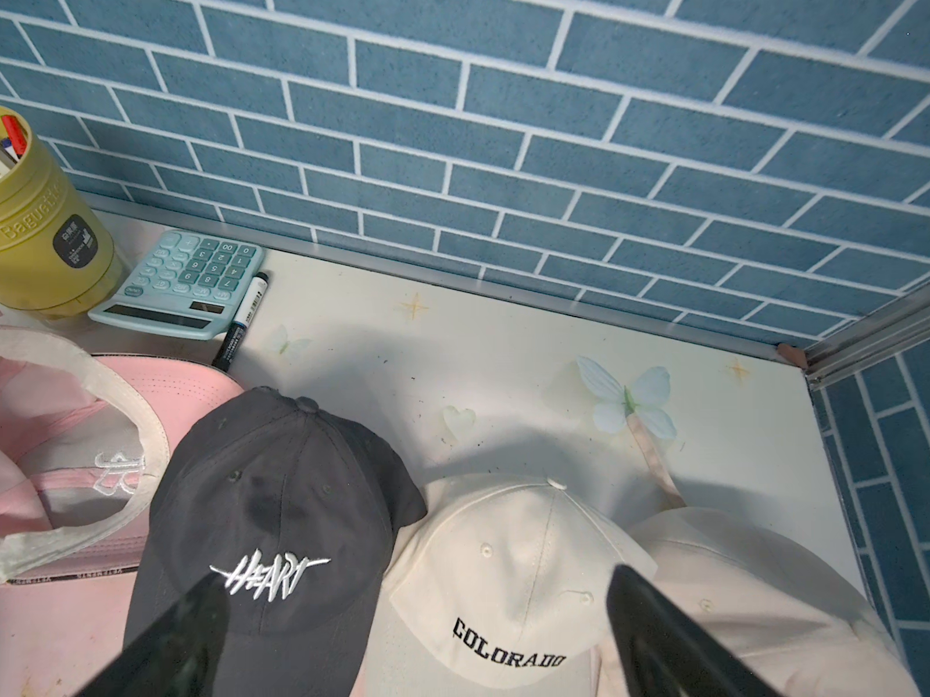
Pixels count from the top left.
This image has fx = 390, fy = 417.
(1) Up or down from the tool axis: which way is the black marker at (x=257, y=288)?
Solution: Down
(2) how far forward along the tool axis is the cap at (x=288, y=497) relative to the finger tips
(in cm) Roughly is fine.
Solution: 13 cm
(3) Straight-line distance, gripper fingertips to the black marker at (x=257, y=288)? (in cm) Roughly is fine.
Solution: 40 cm
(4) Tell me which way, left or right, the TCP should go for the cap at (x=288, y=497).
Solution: Left
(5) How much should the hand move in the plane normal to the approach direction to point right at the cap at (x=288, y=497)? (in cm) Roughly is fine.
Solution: 8 cm to the left, then 10 cm down
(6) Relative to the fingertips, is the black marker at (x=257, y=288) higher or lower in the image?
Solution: Higher
